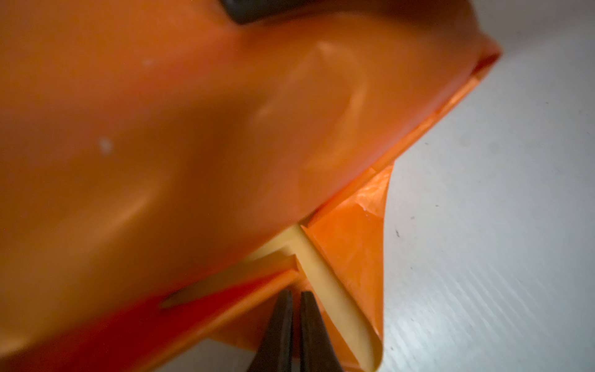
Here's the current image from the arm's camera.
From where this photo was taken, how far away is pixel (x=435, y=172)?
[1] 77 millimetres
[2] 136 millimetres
2
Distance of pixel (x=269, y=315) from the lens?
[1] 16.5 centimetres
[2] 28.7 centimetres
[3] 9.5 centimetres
3
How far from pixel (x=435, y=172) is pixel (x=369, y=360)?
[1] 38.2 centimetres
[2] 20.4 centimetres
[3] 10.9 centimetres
3
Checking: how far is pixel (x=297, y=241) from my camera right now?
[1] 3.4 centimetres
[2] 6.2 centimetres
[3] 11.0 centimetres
3
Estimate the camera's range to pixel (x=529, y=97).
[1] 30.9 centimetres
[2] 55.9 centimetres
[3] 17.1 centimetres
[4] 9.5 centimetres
3
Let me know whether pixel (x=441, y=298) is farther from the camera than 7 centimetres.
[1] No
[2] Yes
2
